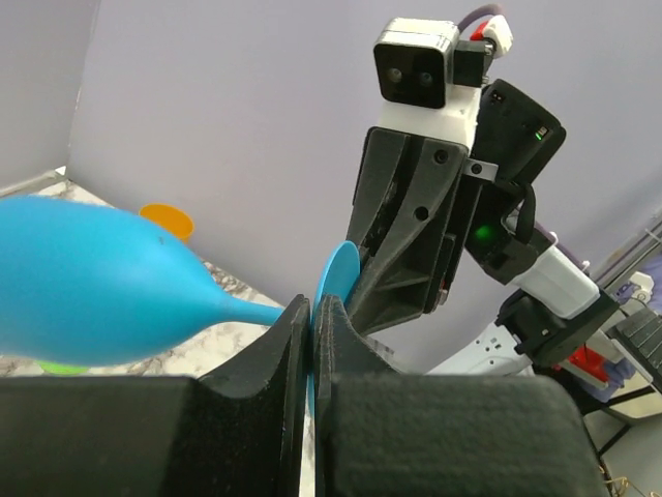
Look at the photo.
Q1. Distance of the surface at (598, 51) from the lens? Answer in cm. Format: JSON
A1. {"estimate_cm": 60.8}

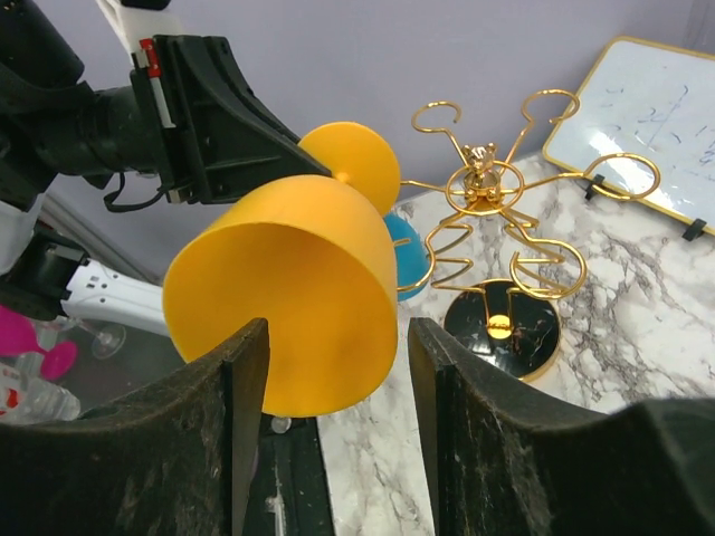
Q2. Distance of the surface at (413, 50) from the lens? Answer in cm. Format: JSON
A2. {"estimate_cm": 63.1}

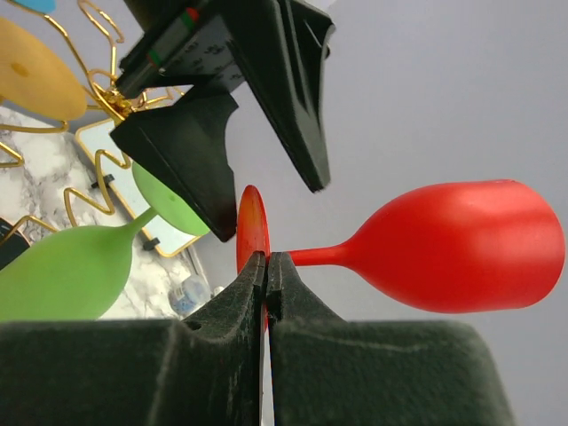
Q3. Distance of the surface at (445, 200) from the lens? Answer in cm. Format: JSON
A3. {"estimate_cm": 18.5}

